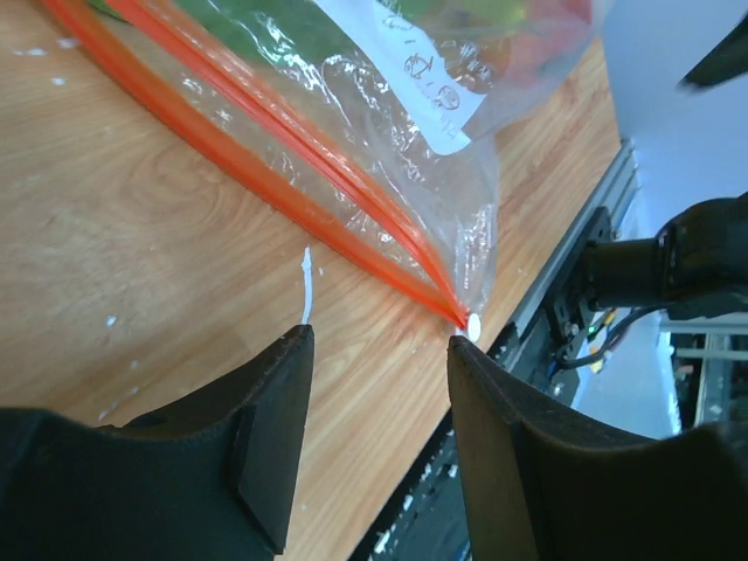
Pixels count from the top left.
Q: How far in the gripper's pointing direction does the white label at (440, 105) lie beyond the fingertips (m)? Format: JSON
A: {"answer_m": 0.09}
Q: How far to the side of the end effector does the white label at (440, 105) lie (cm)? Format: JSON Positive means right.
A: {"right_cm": 2}
